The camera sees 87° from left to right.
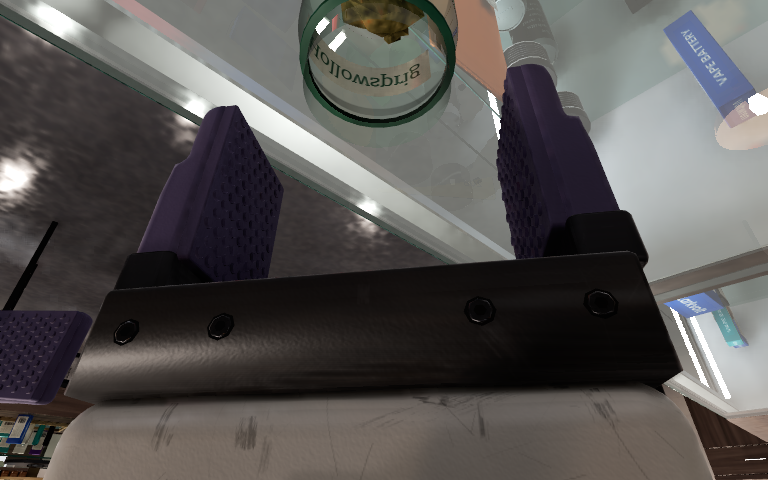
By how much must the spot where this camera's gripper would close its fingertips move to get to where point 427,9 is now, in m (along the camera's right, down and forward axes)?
(0.016, -0.043, 0.005)

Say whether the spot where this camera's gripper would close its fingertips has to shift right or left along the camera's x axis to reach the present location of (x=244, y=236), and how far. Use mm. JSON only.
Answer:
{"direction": "left", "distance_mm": 37}

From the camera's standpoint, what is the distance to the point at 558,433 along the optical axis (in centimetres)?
5.2

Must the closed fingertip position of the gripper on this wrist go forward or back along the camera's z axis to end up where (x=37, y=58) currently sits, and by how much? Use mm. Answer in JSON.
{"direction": "forward", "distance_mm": 1164}

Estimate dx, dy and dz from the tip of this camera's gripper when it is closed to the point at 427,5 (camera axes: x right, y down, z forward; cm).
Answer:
(1.6, -4.3, 0.4)

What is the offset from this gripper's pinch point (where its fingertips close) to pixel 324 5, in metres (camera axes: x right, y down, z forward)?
(-0.017, -0.044, 0.004)

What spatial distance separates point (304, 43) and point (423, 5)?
1.67 inches

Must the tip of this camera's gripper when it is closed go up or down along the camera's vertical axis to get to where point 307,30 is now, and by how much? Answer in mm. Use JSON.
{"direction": "up", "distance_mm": 39}

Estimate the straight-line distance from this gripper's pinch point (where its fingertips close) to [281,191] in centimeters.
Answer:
4.0

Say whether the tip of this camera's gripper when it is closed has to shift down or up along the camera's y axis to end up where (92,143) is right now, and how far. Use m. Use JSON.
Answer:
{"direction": "up", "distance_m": 0.346}

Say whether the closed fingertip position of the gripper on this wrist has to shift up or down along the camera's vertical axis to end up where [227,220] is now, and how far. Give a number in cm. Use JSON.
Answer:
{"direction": "down", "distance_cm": 2.7}

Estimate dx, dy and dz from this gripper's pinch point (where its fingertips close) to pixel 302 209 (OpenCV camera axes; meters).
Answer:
(-0.386, -0.113, 1.806)

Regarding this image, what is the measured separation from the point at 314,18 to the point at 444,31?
0.044 m

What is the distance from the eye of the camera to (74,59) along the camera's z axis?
129.3cm

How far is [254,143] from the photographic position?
0.125 meters

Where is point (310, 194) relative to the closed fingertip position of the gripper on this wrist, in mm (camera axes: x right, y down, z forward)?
(-331, -174, 1714)

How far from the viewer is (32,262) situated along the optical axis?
1.889m

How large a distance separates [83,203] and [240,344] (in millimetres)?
2305

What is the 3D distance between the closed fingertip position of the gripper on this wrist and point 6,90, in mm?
1868

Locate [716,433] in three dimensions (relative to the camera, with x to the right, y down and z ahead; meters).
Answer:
(2.522, 1.467, 3.078)
